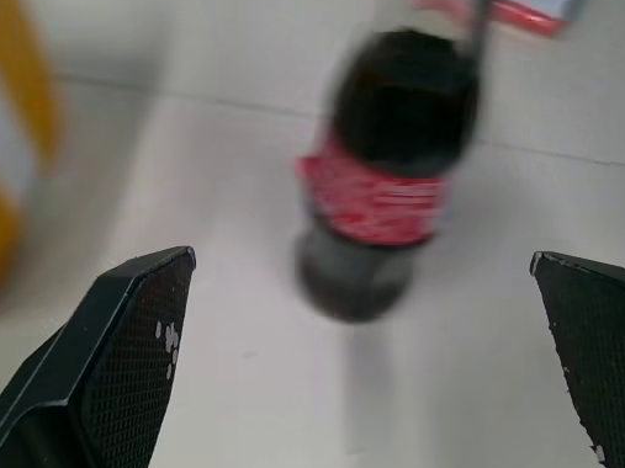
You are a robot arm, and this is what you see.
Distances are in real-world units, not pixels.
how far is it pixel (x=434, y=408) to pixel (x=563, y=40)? 30.9 centimetres.
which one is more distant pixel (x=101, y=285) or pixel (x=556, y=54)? Pixel (x=556, y=54).
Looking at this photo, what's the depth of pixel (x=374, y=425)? 21.2 centimetres.
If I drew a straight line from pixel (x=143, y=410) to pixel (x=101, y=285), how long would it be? 2.0 centimetres.
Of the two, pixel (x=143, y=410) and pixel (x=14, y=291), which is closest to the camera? Pixel (x=143, y=410).
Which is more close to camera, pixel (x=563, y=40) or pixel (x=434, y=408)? Pixel (x=434, y=408).
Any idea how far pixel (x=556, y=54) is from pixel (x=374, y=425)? 30.7 centimetres.
